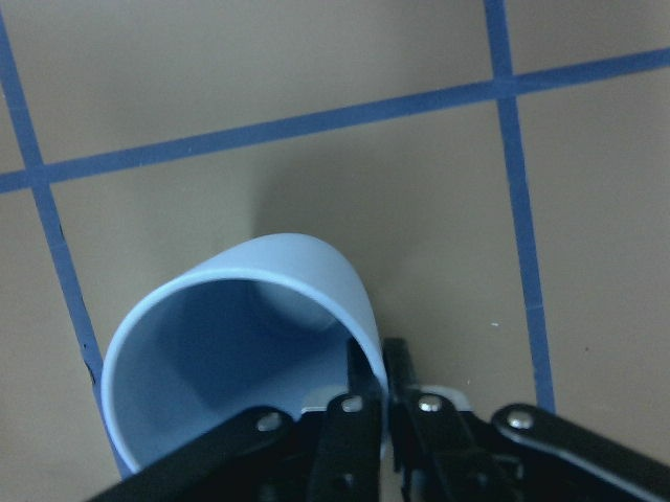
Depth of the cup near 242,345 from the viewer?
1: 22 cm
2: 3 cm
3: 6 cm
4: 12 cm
1
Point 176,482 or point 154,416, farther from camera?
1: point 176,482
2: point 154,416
2
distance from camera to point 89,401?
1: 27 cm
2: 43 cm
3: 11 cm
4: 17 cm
1
